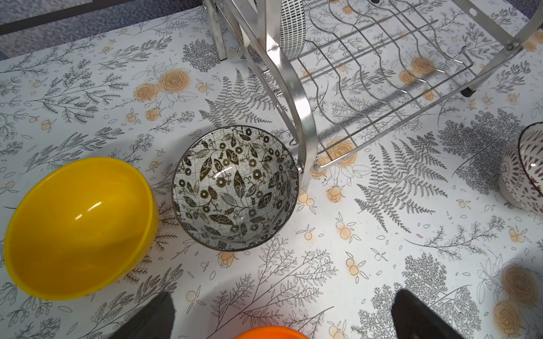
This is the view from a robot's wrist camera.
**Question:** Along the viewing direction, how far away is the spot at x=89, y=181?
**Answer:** Approx. 226 mm

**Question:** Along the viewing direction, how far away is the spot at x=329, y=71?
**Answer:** Approx. 351 mm

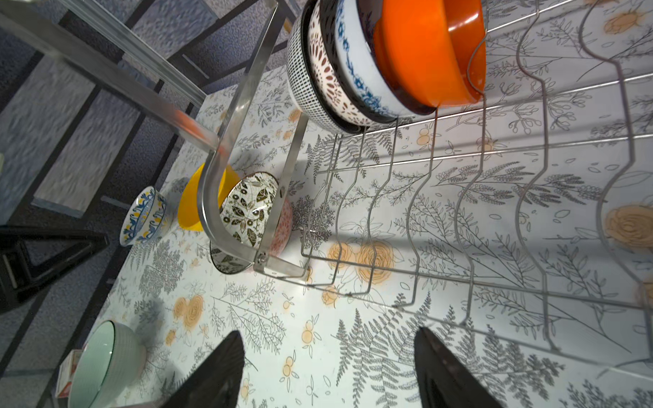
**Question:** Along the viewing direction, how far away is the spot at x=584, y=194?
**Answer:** Approx. 168 mm

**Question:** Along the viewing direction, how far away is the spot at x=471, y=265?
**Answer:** Approx. 187 mm

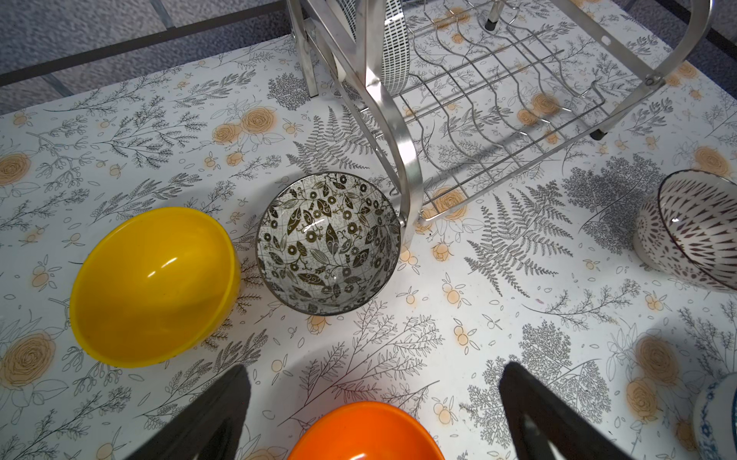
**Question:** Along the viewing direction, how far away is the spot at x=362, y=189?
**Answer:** Approx. 239 mm

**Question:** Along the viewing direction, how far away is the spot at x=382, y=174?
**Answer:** Approx. 308 mm

